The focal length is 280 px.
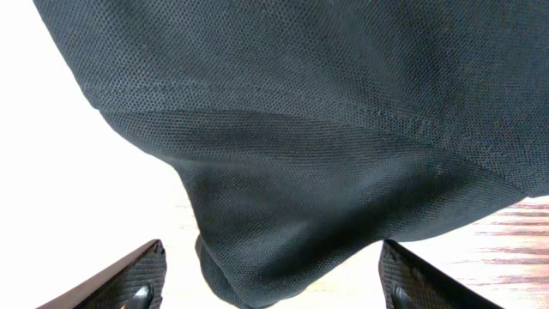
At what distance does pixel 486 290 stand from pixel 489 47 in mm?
156

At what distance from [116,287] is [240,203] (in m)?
0.045

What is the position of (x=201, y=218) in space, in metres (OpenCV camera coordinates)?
(-0.027, 0.023, 0.101)

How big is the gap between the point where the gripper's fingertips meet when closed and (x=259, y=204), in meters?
0.017

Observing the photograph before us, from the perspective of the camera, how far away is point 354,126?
9.1 centimetres

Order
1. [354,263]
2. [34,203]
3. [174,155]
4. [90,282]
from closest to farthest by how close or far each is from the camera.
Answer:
[90,282]
[174,155]
[34,203]
[354,263]

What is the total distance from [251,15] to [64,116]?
76mm

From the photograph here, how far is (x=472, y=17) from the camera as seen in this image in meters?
0.084

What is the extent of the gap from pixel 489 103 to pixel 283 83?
2.79 inches

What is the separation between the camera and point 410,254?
0.079 m

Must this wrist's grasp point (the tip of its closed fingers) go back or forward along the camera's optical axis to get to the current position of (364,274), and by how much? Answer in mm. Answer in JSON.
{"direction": "forward", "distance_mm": 58}

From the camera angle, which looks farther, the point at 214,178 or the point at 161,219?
the point at 161,219

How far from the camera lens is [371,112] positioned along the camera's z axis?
0.289 ft

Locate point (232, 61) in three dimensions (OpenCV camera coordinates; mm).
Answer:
(-12, -27, 80)

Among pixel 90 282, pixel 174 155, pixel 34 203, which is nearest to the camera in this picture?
pixel 90 282

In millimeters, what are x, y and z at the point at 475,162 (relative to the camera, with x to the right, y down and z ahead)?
(71, 3, 97)

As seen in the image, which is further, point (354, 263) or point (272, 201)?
point (354, 263)

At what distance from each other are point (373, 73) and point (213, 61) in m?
0.049

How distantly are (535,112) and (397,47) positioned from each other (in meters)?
0.056

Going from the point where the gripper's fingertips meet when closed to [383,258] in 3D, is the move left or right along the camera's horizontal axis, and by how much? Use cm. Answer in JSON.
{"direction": "right", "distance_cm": 3.7}

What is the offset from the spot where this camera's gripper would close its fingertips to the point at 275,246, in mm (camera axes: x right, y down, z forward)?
(1, 1, 10)

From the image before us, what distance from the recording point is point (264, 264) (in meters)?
0.105

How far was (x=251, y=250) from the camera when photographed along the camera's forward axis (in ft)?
0.336

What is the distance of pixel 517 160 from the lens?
0.096 meters

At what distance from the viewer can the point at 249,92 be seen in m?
0.083

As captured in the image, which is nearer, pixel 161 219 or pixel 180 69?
pixel 180 69

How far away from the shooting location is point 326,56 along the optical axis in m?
0.081
